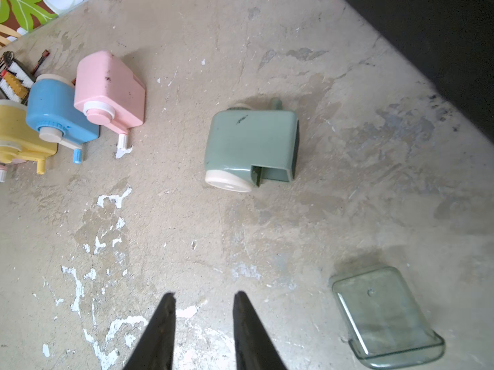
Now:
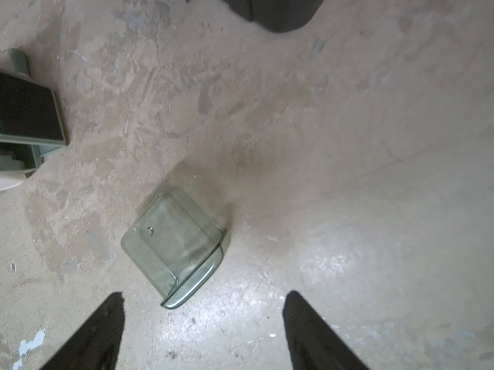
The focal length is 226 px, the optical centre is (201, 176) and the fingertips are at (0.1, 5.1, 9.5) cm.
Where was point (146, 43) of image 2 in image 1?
[400, 143]
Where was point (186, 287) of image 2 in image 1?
[394, 359]
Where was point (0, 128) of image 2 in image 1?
[291, 163]
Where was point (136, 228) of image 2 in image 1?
[355, 283]
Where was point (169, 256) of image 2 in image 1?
[380, 323]
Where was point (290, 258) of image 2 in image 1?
out of view
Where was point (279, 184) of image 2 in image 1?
out of view
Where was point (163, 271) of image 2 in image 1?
[371, 332]
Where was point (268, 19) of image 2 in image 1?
out of view
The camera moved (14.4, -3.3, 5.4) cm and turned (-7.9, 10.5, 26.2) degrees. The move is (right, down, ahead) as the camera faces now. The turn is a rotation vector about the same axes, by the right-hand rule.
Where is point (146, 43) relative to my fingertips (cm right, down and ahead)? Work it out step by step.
Match in image 1: (400, 143)
Lens distortion: small
Corrected for the turn = (400, 143) rotated by (7.9, -10.5, -26.2) degrees = (308, 46)
Parallax in x = 308 - 146 = 162 px
Pixels from centre = 308 - 201 = 107 px
Depth = (focal length * move right - pixels from centre * move ahead) / parallax = (226 * 14.4 - 107 * 5.4) / 162 = (3254.4 - 577.8) / 162 = 2676.6 / 162 = 16.5 cm
Right of the camera ≈ -4.0 cm
Down from the camera ≈ -9.1 cm
Offset = (right, down, depth) - fingertips = (-4.0, -9.1, 16.5) - (0.1, 5.1, 9.5) = (-4.1, -14.2, 7.0) cm
Between the fingers? no
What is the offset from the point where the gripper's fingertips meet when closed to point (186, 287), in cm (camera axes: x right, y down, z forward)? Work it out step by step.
Match in image 1: (394, 359)
Lens distortion: small
Corrected for the turn = (394, 359) rotated by (7.9, -10.5, -26.2) degrees = (364, 221)
Parallax in x = 364 - 186 = 178 px
Pixels from centre = 364 - 201 = 163 px
Depth = (focal length * move right - pixels from centre * move ahead) / parallax = (226 * 14.4 - 163 * 5.4) / 178 = (3254.4 - 880.2) / 178 = 2374.2 / 178 = 13.3 cm
Right of the camera ≈ -0.9 cm
Down from the camera ≈ 6.1 cm
Offset = (right, down, depth) - fingertips = (-0.9, 6.1, 13.3) - (0.1, 5.1, 9.5) = (-1.0, 1.0, 3.8) cm
Between the fingers? no
